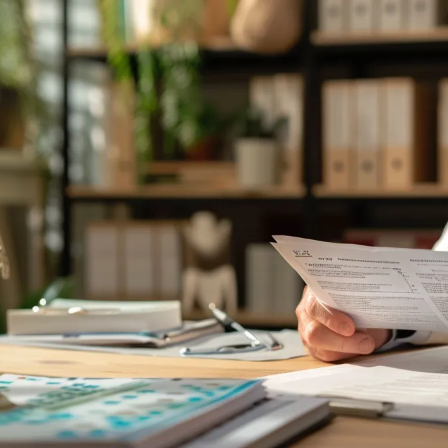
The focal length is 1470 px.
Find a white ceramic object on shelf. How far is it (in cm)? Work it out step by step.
Position in the image: (209, 264)
Edges: (205, 212), (208, 309)
Apparent size = √((208 - 205)² + (309 - 212)²) = 97 px
Actual size ≈ 15.9 cm
Distance from the camera = focal length · actual size / apparent size = 1470 · 15.9 / 97 = 241.0 cm
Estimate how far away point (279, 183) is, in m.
2.429
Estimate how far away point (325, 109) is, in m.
2.391
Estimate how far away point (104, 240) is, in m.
2.536
